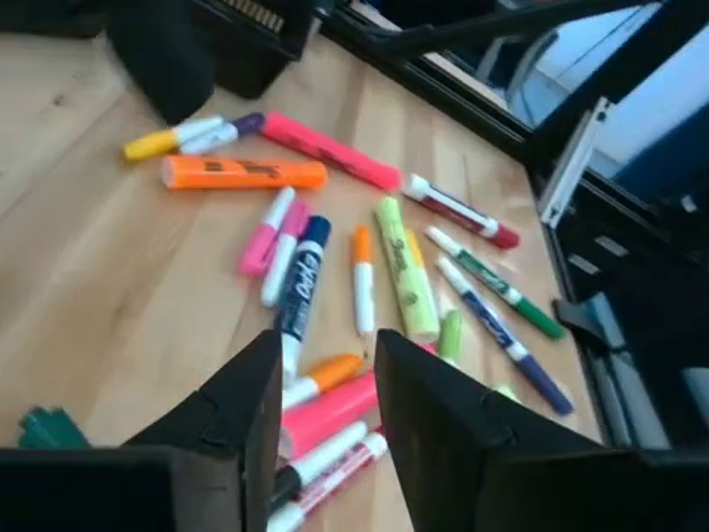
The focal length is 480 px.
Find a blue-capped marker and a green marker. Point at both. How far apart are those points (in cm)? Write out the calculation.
Blue-capped marker: at (526, 364), depth ~ 32.9 cm
Green marker: at (486, 275), depth ~ 37.4 cm
Difference across the image ~ 6.2 cm
Depth difference = 37.4 - 32.9 = 4.5 cm
Straight-line distance = sqrt(difference across the image**2 + depth difference**2) = sqrt(6.2**2 + 4.5**2) = 7.7 cm
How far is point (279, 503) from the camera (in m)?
0.19
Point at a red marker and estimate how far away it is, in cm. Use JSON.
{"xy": [359, 457], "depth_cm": 22.1}
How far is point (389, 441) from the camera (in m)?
0.10
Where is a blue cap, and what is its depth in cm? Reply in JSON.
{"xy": [316, 234], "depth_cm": 29.2}
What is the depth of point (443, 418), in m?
0.07
